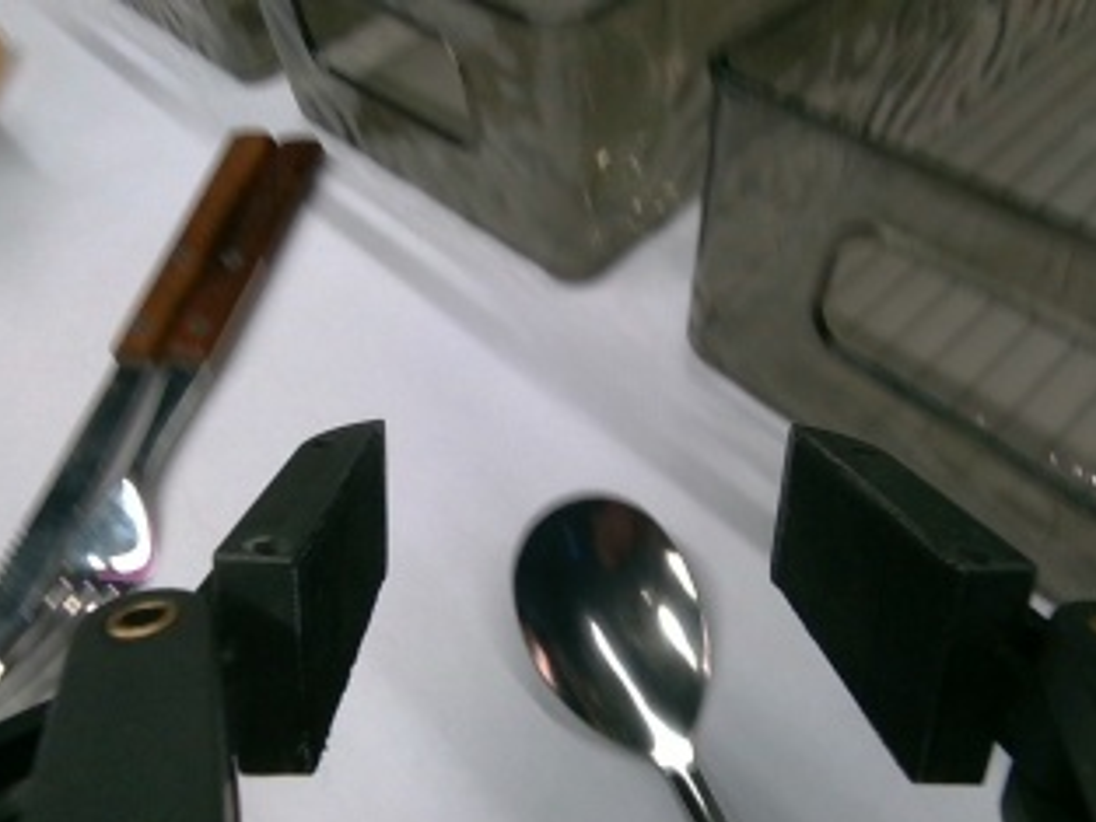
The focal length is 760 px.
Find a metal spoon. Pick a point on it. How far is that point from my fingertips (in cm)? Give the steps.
Where the fingertips would meet: at (567, 464), depth ~ 11.2 cm
Metal spoon: at (618, 620), depth ~ 15.0 cm
Forward = object depth - fingertip depth = 15.0 - 11.2 = 3.8 cm
Right of the fingertips ~ 1.3 cm
Down from the fingertips ~ 3.3 cm
Distance = sqrt(forward**2 + right**2 + down**2) = sqrt(3.8**2 + 1.3**2 + 3.3**2) = 5.2 cm
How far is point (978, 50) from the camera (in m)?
0.218
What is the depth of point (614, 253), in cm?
21.5
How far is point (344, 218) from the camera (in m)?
0.247
